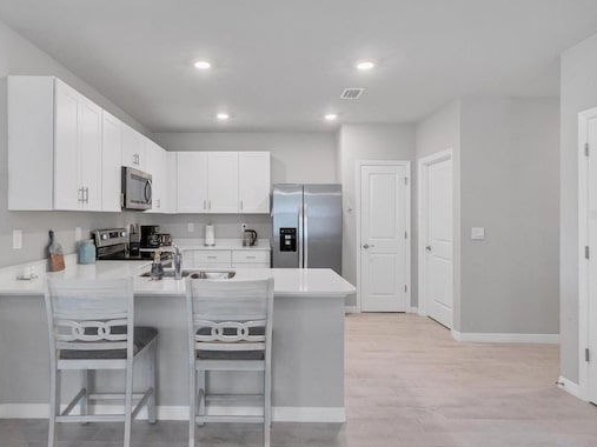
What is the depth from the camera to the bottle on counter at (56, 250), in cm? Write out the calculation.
Edge pixels: (51, 229), (56, 271)
Real size parallel to the image plane ≈ 32.4 cm
Size in the image = √((56 - 51)² + (271 - 229)²) = 42 px
Focal length ≈ 410 px
Distance from the camera = focal length · real size / size in the image = 410 · 32.4 / 42 = 316.3 cm
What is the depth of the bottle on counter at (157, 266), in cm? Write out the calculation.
Edge pixels: (157, 249), (157, 280)
Real size parallel to the image plane ≈ 20.8 cm
Size in the image = 280 - 249 = 31 px
Distance from the camera = focal length · real size / size in the image = 410 · 20.8 / 31 = 275.1 cm
